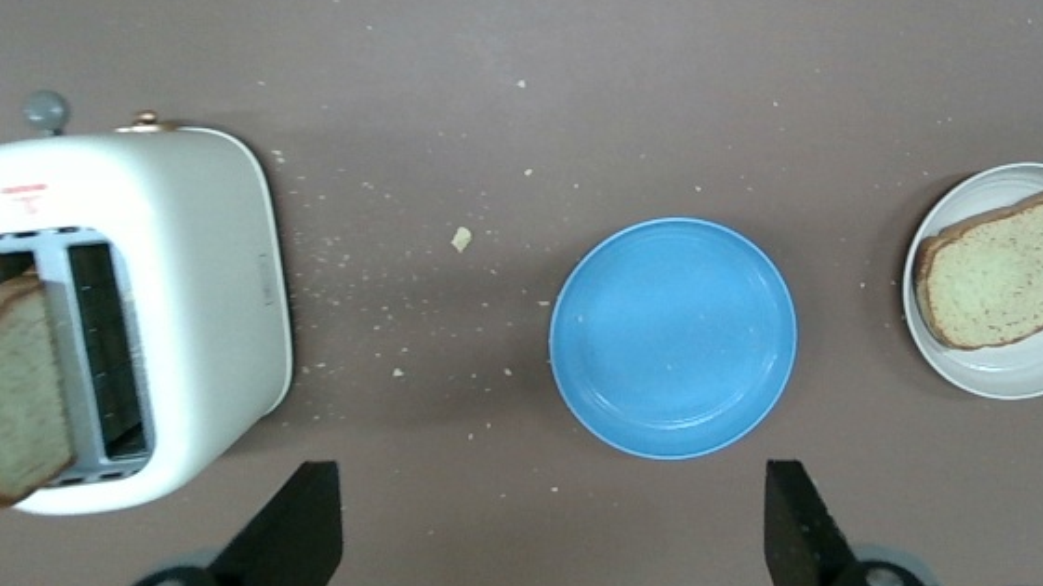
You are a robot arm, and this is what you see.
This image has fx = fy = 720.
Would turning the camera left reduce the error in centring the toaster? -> Yes
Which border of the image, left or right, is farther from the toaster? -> Right
